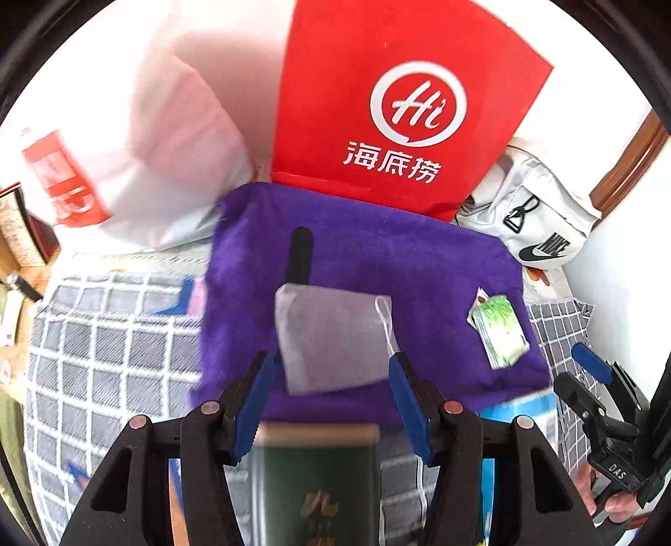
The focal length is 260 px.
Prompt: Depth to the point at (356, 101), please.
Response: Roughly 0.163 m from the viewpoint.

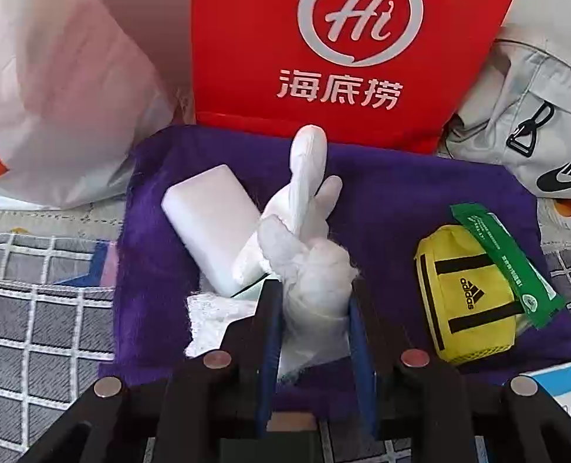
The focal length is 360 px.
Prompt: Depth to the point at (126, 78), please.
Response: Roughly 0.218 m from the viewpoint.

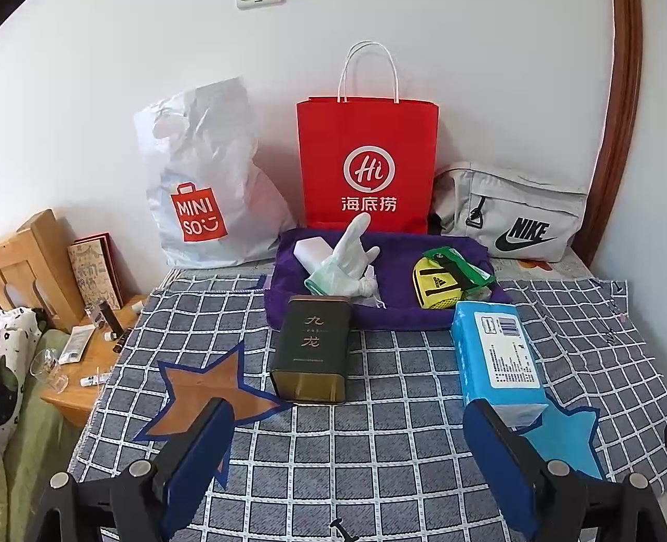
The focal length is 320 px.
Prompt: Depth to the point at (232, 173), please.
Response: Roughly 0.441 m from the viewpoint.

